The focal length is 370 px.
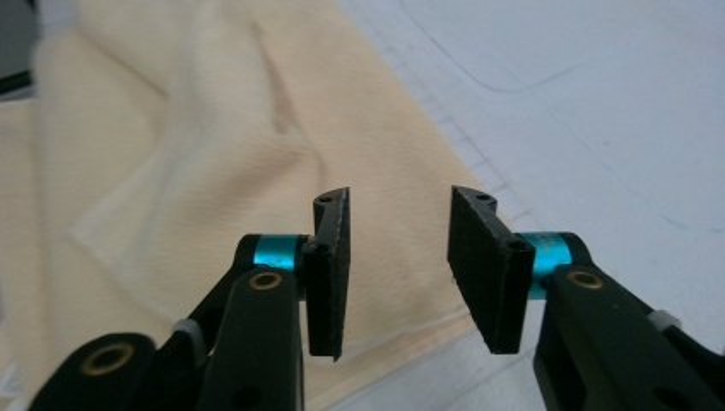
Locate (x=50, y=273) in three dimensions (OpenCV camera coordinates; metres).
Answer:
(-0.176, 0.038, 0.209)

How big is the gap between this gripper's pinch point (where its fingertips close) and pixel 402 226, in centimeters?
10.0

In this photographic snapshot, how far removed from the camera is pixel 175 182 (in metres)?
0.198

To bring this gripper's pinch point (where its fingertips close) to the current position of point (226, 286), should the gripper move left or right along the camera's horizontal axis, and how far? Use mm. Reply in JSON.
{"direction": "left", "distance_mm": 37}

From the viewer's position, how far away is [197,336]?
0.066 metres

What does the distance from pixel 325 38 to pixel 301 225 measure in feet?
0.533

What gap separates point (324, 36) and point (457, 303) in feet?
0.722

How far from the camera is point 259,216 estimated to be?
201mm

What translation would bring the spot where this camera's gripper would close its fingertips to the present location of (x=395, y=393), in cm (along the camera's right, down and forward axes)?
(0.7, 7.8, 5.8)

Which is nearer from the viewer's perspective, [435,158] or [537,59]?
[435,158]

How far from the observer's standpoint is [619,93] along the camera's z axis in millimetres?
250

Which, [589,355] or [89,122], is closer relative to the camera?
[589,355]

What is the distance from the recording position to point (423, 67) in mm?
270

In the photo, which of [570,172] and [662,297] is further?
[570,172]

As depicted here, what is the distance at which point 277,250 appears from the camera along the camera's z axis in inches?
3.22

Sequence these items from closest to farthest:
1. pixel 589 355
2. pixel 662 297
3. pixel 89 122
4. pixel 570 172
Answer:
pixel 589 355, pixel 662 297, pixel 570 172, pixel 89 122

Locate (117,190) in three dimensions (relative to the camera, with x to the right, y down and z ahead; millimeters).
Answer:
(-151, -10, 228)

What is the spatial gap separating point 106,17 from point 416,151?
0.260 m

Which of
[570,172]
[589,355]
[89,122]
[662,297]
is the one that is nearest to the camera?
[589,355]

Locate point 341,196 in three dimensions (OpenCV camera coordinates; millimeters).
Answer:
(-6, -3, 107)

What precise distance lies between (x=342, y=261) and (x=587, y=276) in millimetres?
52

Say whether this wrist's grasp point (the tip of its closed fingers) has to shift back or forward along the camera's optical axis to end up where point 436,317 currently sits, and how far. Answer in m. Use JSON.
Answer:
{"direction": "forward", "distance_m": 0.074}

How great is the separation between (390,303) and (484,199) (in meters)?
0.100

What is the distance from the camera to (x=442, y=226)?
0.210 m

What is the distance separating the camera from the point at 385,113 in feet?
0.824

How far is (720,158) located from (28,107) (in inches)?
18.53

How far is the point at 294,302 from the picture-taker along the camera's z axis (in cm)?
6.5
